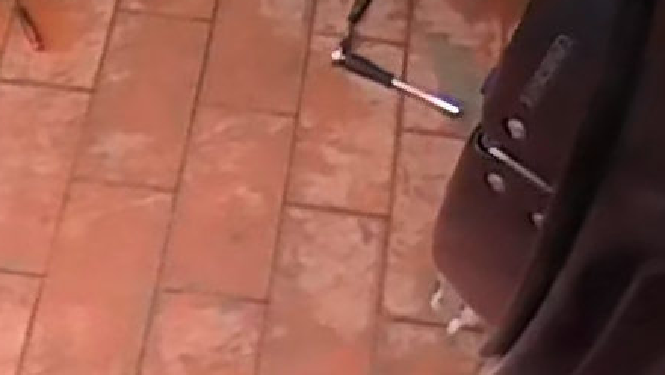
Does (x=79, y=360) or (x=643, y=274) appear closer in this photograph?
(x=643, y=274)

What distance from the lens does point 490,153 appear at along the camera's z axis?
0.558 m

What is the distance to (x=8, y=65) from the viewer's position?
65.31 inches

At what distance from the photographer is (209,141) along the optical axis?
5.307 ft

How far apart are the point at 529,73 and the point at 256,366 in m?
1.026

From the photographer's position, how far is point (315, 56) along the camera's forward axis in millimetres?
1683

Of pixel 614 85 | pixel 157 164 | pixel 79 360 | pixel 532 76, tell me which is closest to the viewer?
pixel 614 85

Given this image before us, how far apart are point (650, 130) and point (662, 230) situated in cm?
5.4

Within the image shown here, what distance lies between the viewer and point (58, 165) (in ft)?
5.198

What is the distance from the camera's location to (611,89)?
16.51 inches

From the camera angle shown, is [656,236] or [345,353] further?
[345,353]

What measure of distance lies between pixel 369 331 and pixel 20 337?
46.2cm

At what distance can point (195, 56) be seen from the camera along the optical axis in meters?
1.695

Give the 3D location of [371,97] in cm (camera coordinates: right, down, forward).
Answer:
(5.8, -13.5, 165.4)

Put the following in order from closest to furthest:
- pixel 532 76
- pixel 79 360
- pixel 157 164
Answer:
pixel 532 76 < pixel 79 360 < pixel 157 164

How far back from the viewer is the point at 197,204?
1.558m

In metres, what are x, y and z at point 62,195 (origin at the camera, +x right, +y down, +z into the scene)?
(-0.382, 0.012, 1.566)

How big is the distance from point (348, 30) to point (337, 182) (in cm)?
26.8

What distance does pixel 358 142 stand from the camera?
5.313 feet

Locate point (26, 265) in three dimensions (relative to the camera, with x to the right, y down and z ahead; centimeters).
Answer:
(-41.5, 10.6, 150.0)

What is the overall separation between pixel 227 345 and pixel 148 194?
10.24 inches

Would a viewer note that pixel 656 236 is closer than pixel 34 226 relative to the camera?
Yes
